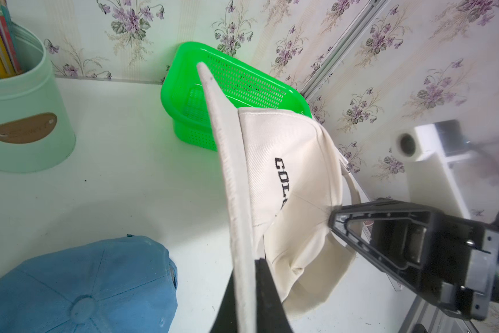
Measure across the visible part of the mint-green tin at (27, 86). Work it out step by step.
Real size ≈ 17.6 cm
Edge pixels: (27, 30), (27, 172)
Size in the image = 172 − 30 = 142 px
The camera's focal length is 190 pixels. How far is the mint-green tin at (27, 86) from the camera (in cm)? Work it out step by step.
Depth = focal length × real size / size in the image = 190 × 17.6 / 142 = 23.5 cm
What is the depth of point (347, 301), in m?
0.42
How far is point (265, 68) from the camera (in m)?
0.66
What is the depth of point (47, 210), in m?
0.27
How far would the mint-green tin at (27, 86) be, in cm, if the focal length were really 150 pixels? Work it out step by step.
Depth = focal length × real size / size in the image = 150 × 17.6 / 142 = 18.6 cm
